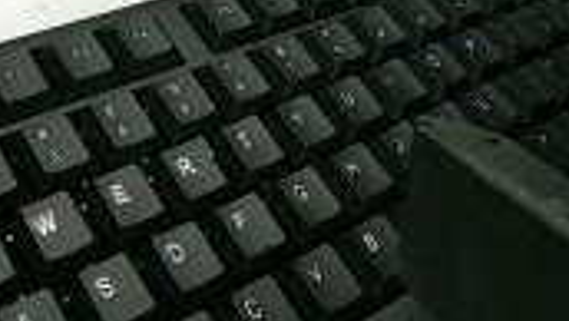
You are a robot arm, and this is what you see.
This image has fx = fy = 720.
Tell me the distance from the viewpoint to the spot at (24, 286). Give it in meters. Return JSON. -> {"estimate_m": 0.148}
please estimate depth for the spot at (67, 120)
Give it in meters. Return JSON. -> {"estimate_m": 0.168}
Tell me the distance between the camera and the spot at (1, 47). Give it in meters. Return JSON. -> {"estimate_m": 0.176}
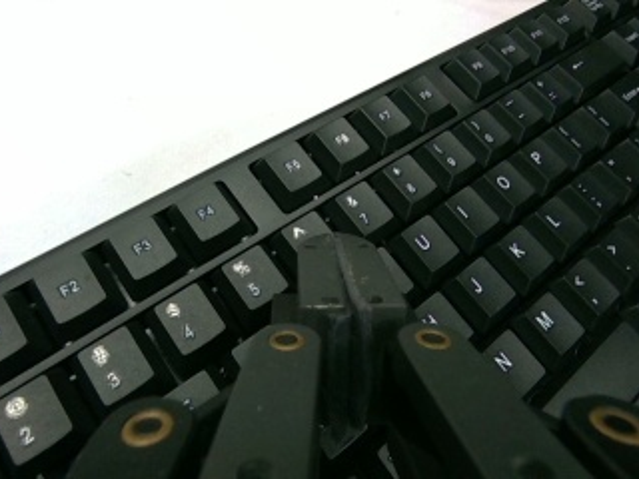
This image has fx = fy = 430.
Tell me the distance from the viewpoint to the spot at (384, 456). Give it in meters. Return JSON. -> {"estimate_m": 0.085}
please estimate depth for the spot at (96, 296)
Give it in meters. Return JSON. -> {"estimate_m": 0.099}
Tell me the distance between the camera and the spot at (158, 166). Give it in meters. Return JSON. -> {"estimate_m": 0.144}
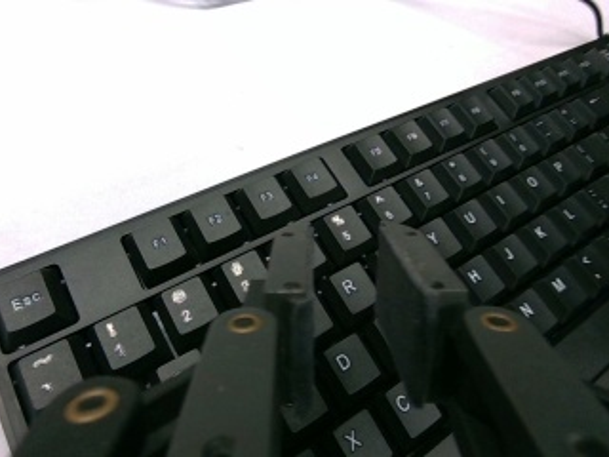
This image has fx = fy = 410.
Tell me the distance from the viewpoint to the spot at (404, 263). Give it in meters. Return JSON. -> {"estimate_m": 0.080}
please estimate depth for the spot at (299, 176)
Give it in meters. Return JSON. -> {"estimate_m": 0.147}
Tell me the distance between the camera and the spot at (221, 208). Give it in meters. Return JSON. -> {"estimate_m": 0.135}
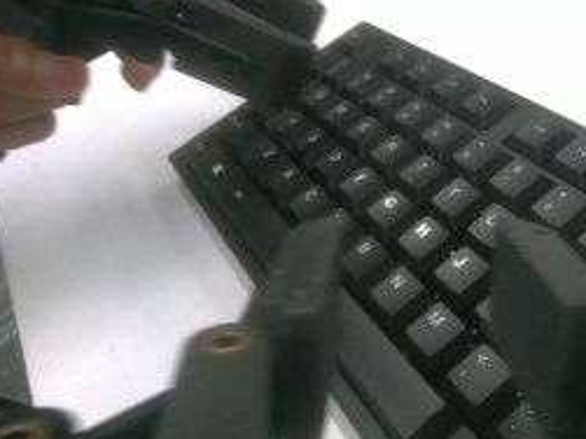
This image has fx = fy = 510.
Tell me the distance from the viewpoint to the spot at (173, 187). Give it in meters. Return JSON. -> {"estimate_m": 0.272}
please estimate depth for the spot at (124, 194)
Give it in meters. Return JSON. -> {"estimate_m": 0.284}
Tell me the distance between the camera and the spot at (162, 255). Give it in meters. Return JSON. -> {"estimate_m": 0.243}
